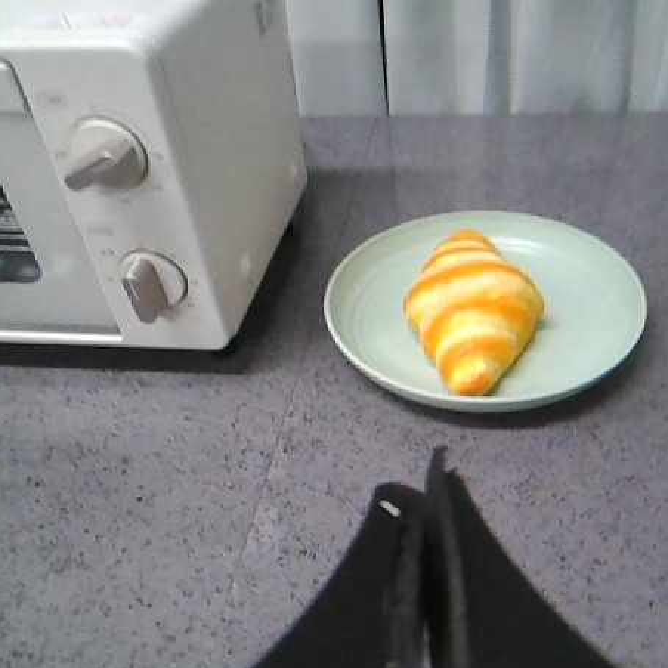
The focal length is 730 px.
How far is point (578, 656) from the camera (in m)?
0.068
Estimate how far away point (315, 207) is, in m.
0.599
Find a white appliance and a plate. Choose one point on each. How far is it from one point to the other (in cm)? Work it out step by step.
White appliance: pixel (121, 154), depth ≈ 33.1 cm
Plate: pixel (591, 325), depth ≈ 45.1 cm
Difference in the image plane ≈ 25.4 cm
Depth difference = 45.1 − 33.1 = 12.0 cm
Distance = √(difference in the image plane² + depth difference²) = √(25.4² + 12.0²) = 28.1 cm
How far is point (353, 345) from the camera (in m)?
0.443
